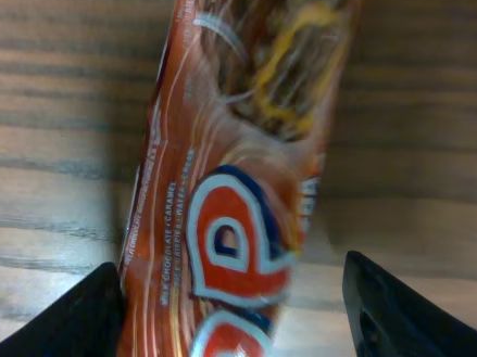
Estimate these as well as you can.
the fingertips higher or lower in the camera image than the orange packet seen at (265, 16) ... Lower
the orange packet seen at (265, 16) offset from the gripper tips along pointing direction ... 17 millimetres
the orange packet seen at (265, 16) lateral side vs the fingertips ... Right
